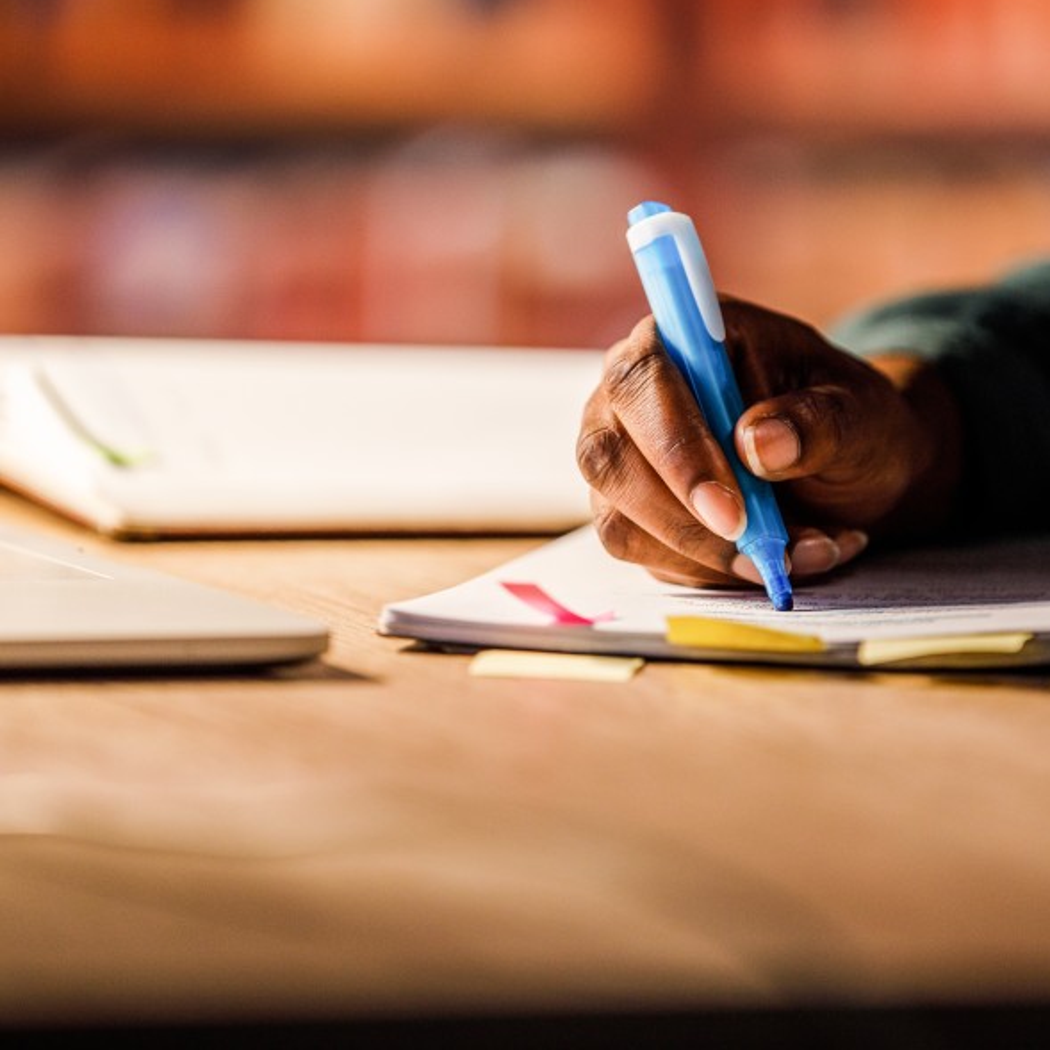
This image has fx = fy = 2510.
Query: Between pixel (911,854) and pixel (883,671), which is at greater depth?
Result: pixel (883,671)
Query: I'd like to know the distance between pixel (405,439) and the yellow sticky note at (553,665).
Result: ~14.2 inches
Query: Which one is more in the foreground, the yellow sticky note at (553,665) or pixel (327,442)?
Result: the yellow sticky note at (553,665)
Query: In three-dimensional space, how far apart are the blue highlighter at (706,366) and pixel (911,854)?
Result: ~9.9 inches
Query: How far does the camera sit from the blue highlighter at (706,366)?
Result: ~30.5 inches
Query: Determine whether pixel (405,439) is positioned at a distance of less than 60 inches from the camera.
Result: yep
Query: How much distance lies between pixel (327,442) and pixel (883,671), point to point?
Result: ~15.5 inches
